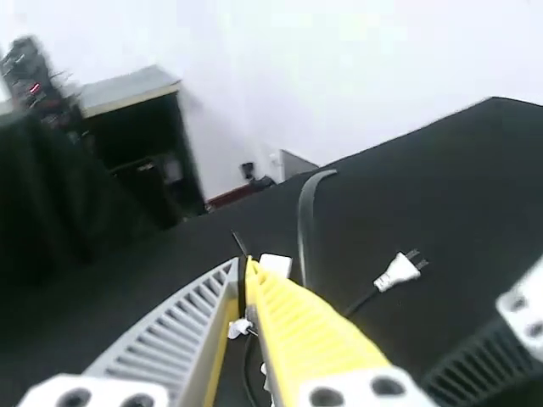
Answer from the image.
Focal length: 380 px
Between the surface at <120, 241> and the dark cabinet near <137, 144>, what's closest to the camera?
The surface at <120, 241> is closer.

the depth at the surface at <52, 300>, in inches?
It's 16.6 inches away.

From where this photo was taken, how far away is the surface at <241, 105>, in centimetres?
Close to 161.7 centimetres.

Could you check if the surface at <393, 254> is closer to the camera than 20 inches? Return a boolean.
True

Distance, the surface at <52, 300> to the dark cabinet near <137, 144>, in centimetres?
About 106.2 centimetres, straight-line.

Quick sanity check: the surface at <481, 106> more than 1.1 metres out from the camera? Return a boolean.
False

